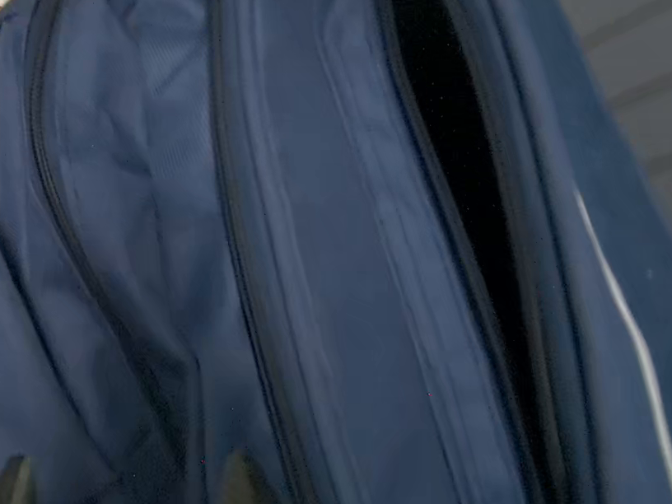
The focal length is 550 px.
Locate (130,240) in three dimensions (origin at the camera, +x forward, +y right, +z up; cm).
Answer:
(14.9, -5.7, 0.2)

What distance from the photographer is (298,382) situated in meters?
0.131

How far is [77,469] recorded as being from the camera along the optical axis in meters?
0.151

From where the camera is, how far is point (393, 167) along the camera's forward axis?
149mm

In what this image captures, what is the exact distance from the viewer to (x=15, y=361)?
0.489 feet

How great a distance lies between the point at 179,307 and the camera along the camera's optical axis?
14.6 centimetres

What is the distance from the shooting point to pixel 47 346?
0.512 feet

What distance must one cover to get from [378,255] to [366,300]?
0.011 meters

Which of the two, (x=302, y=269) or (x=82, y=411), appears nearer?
(x=302, y=269)

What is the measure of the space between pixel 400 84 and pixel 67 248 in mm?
103

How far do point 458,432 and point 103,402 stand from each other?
0.300ft

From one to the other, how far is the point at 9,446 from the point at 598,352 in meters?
0.145

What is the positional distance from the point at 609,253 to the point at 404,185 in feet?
0.137

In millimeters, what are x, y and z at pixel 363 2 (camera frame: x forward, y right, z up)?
(153, 7, 62)

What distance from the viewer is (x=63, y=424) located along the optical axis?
15.1 centimetres

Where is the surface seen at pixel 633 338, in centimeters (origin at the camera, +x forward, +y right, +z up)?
(14.5, 5.7, -1.5)

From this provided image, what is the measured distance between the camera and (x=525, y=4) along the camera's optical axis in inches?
5.80

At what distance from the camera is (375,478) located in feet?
0.442

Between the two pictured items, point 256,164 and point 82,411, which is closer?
point 256,164

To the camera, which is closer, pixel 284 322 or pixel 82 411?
pixel 284 322

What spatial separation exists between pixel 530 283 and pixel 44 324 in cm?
12.7
